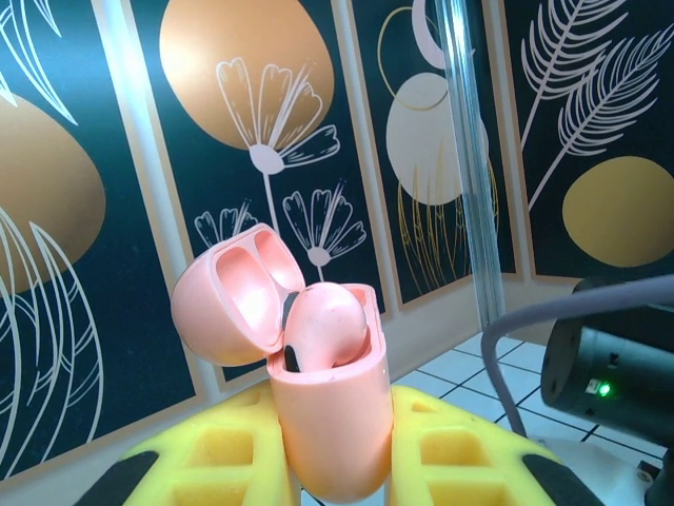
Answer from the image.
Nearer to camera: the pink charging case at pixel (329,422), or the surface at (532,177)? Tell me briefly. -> Should be the pink charging case at pixel (329,422).
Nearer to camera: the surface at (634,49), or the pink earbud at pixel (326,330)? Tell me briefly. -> Should be the pink earbud at pixel (326,330).
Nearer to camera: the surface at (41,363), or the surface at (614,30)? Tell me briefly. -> Should be the surface at (41,363).
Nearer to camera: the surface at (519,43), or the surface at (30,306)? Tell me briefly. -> Should be the surface at (30,306).
